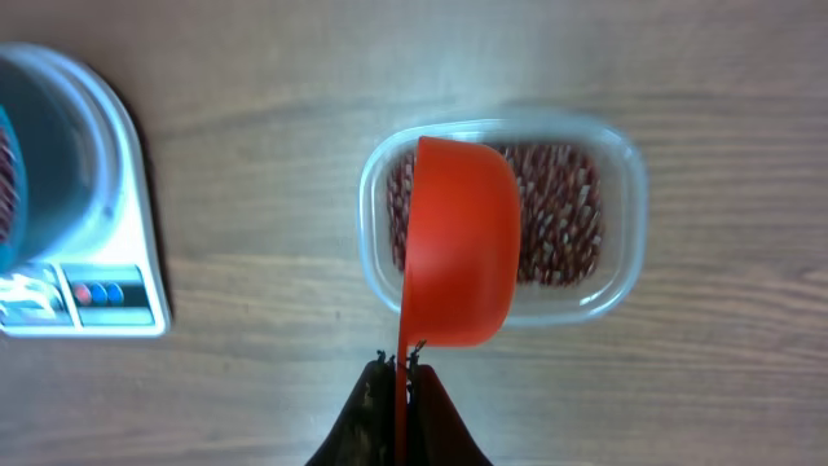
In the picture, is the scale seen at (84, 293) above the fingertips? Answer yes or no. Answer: yes
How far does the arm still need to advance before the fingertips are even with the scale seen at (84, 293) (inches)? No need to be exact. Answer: about 8 inches
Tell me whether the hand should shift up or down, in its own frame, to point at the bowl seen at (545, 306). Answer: down
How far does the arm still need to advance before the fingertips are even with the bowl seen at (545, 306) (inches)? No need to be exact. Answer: about 5 inches
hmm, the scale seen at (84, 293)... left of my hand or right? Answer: left
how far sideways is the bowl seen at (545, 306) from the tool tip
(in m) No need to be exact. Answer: 0.08 metres right
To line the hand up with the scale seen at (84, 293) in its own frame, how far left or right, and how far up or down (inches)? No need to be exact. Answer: 10 inches left, 4 inches down
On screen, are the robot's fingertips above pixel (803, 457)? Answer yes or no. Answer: yes
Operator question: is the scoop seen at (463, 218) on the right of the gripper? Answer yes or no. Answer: yes
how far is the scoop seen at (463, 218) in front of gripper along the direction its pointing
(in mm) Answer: about 21 millimetres
